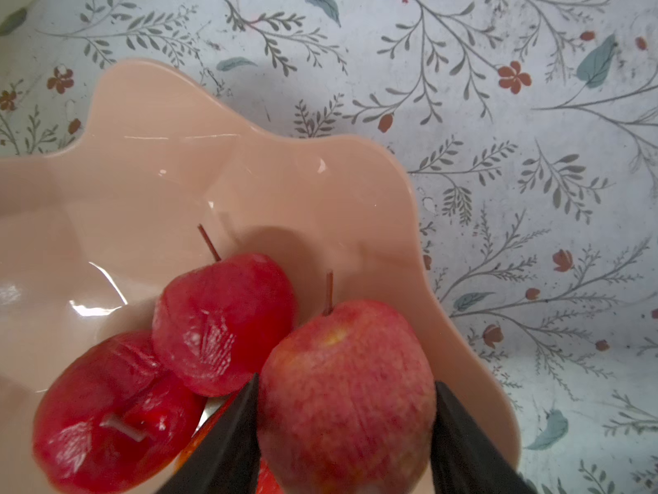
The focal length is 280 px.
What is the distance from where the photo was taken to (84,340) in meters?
0.160

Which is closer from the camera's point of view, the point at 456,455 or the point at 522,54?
the point at 456,455

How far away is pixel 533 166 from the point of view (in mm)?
154

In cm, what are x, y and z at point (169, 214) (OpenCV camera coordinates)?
(-8.2, -1.6, 14.9)

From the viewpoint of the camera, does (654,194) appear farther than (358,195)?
Yes

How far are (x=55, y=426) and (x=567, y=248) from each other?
254 mm

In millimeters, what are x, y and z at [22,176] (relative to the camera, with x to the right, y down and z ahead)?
(-129, -28, 125)

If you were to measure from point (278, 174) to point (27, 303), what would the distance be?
0.144 meters

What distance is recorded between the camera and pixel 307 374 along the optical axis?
8.2 cm

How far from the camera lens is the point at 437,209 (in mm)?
159

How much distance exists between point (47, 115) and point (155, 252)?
0.118 metres

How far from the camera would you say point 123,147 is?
0.411ft

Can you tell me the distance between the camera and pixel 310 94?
167mm

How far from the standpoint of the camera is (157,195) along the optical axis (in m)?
0.142

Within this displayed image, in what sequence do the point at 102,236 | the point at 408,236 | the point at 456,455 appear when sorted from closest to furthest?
the point at 456,455
the point at 408,236
the point at 102,236

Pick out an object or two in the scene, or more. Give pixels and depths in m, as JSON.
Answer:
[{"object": "bowl", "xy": [147, 192], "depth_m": 0.140}, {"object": "pinkish peach", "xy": [339, 350], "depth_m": 0.084}]

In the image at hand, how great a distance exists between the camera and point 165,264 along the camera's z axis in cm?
15.8

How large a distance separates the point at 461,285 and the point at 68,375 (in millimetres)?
192
